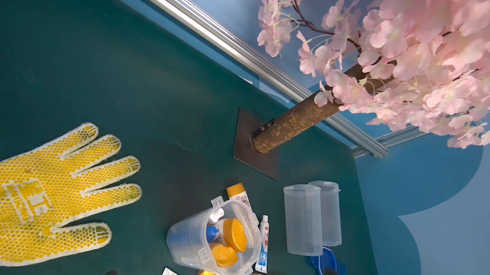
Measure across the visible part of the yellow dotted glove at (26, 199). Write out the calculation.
Physical size ~ 12.6 cm
Endpoints: (8, 158), (54, 258)
Size in pixels = sqrt((54 - 8)**2 + (258 - 158)**2) = 110 px
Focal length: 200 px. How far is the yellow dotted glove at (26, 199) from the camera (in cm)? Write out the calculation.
Depth = focal length * physical size / size in pixels = 200 * 12.6 / 110 = 22.9 cm
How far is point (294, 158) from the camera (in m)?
0.569
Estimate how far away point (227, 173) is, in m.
0.420
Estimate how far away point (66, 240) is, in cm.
24.8
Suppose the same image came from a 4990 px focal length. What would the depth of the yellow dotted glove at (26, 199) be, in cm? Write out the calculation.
Depth = focal length * physical size / size in pixels = 4990 * 12.6 / 110 = 571.6 cm
